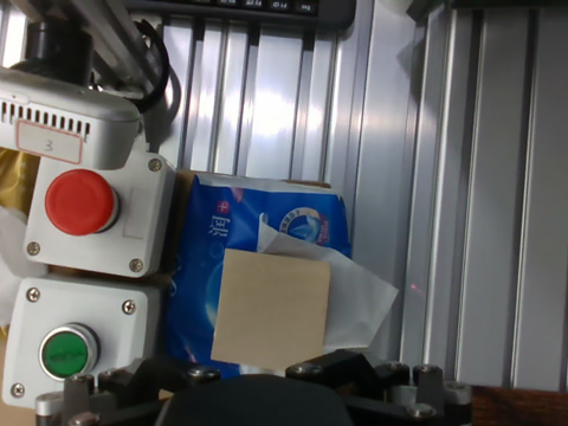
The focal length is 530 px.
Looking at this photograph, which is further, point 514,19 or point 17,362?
point 514,19

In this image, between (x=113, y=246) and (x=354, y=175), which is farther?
(x=354, y=175)

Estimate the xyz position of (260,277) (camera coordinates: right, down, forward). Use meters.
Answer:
(-0.012, 0.034, 0.283)

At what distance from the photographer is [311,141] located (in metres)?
0.38

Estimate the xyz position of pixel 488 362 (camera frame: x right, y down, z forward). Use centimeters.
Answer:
(14.0, 10.3, 37.7)

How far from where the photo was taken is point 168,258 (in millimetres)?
349

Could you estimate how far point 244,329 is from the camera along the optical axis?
0.923 feet

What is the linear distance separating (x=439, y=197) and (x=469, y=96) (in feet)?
0.25

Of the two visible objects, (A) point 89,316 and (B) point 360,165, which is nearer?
(A) point 89,316

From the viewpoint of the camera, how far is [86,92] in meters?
0.20

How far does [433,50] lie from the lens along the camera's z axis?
387 millimetres

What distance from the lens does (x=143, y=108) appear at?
34.5cm

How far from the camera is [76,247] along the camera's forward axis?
0.30 metres

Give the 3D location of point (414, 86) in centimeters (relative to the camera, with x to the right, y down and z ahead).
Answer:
(9.3, -9.0, 38.5)

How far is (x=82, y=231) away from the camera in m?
0.27

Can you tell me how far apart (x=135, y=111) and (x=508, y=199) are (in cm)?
28.2

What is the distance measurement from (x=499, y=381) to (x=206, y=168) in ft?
0.82

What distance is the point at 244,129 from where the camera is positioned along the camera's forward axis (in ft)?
1.25

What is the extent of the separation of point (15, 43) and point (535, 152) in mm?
377

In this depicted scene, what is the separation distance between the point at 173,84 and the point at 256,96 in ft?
0.20

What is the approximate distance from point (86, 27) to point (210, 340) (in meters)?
0.19
